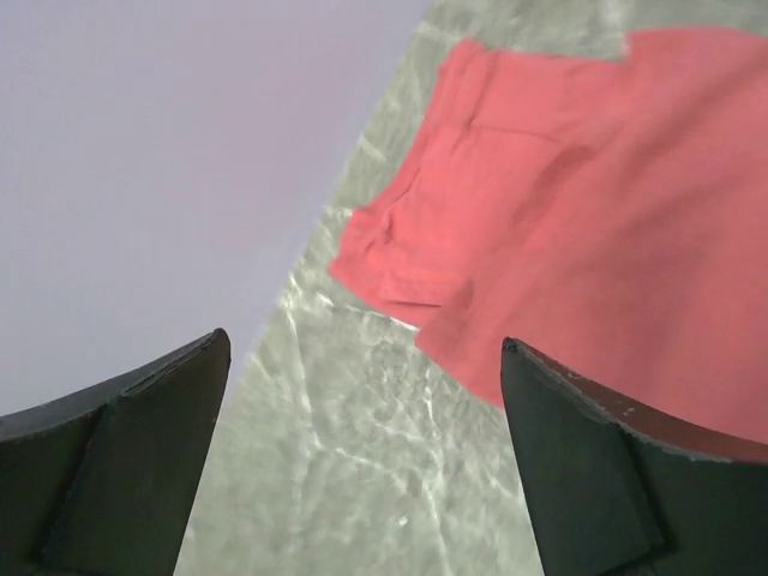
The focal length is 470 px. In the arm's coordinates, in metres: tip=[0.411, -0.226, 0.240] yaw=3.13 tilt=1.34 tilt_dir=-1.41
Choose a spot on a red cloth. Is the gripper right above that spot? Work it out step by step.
Red cloth: at (574, 207)
Where the gripper would land: (571, 423)
Gap right in the image ~ 0.026 m
Gap up in the image ~ 0.159 m
Image right, in the arm's axes = (cos(yaw), sin(yaw)) = (cos(3.13), sin(3.13)) = (-1.000, 0.012)
Image up, in the arm's axes = (-sin(yaw), cos(yaw)) = (-0.012, -1.000)
Move = gap right * image right + gap up * image up = 0.026 * (-1.000, 0.012) + 0.159 * (-0.012, -1.000) = (-0.028, -0.159) m
Target = tip + move = (0.411, -0.226) + (-0.028, -0.159) = (0.383, -0.385) m
Length of the move = sqrt((-0.028)**2 + (-0.159)**2) = 0.161 m
Lined up (within 0.02 m)? 0.161 >= 0.02, so no
